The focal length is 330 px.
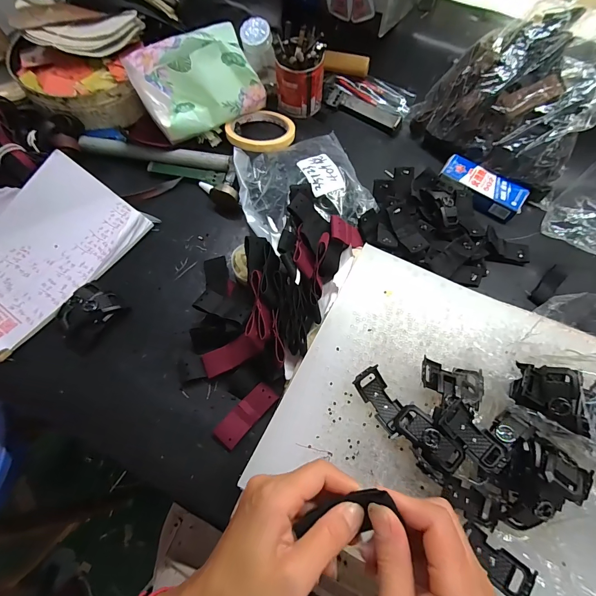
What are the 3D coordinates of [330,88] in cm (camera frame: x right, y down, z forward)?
(4.8, -30.7, 49.1)

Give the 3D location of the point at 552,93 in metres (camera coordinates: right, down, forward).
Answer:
(0.288, -0.230, 0.372)

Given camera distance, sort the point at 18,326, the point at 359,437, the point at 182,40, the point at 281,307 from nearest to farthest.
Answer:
the point at 359,437, the point at 281,307, the point at 18,326, the point at 182,40

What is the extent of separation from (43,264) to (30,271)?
15 mm

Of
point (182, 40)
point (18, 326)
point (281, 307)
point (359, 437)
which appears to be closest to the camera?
point (359, 437)

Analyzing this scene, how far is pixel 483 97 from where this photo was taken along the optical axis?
396 millimetres

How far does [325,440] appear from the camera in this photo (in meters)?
0.277

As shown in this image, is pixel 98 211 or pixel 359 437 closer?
pixel 359 437

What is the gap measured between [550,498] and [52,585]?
3.812ft

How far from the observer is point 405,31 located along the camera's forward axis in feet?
1.496

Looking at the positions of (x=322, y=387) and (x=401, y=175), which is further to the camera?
(x=401, y=175)

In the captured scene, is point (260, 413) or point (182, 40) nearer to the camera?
point (260, 413)

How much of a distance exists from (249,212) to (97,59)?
32.6 cm

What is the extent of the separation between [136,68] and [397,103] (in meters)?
0.342

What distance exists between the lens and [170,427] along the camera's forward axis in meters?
0.325

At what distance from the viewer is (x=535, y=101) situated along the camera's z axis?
0.378m

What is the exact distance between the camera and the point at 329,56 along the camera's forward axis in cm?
46.0

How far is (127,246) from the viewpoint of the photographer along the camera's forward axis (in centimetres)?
40.0

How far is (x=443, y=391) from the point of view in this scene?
275 mm

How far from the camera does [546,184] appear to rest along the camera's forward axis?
0.407 m

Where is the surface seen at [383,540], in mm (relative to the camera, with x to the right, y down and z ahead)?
(50, 143, 190)

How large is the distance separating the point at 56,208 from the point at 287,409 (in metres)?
0.351

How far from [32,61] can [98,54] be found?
9.5 cm
